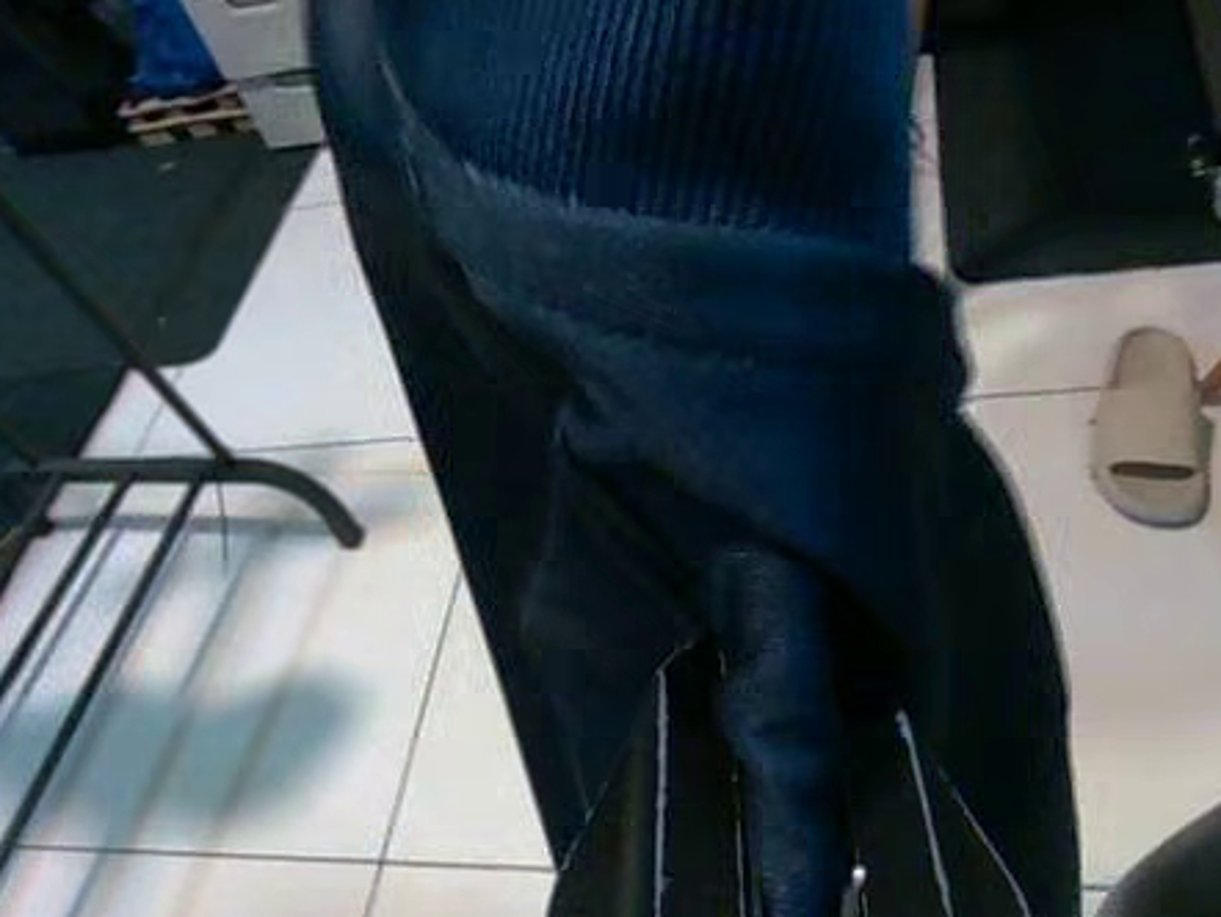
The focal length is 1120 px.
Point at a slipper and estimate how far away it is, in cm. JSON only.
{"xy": [1150, 432], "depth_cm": 107.7}
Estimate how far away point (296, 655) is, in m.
1.129
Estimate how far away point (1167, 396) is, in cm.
108.6
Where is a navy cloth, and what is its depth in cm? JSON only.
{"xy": [614, 73], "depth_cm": 8.4}
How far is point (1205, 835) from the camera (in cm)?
45.2
